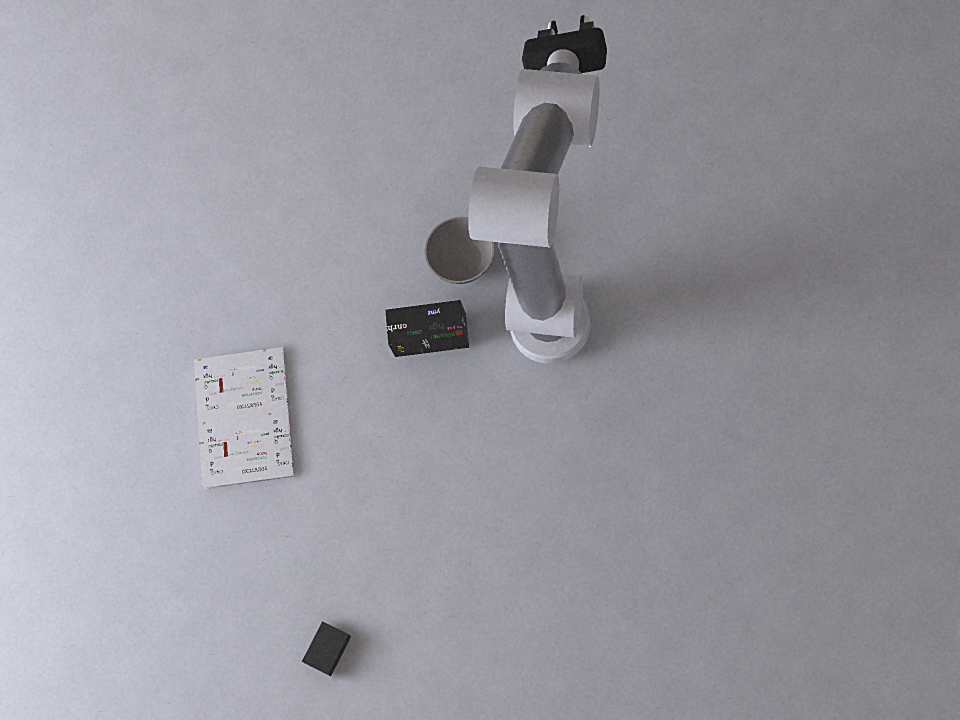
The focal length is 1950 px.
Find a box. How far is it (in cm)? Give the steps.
Location: (427, 328)
Edge pixels: (387, 333), (466, 323)
Apparent size = √((466 - 387)² + (333 - 323)²) = 80 px
Real size ≈ 13.3 cm
Distance from the camera = focal length × real size / apparent size = 1950 × 13.3 / 80 = 324.2 cm
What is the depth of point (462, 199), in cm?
337.1
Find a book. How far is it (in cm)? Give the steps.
Location: (243, 418)
Edge pixels: (237, 353), (248, 482)
Apparent size = √((248 - 237)² + (482 - 353)²) = 129 px
Real size ≈ 22.5 cm
Distance from the camera = focal length × real size / apparent size = 1950 × 22.5 / 129 = 340.1 cm
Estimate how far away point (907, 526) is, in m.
3.115
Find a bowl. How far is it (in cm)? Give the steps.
Location: (457, 252)
Edge pixels: (433, 229), (481, 274)
Apparent size = √((481 - 433)² + (274 - 229)²) = 66 px
Real size ≈ 11.2 cm
Distance from the camera = focal length × real size / apparent size = 1950 × 11.2 / 66 = 330.9 cm
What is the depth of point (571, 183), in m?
3.355
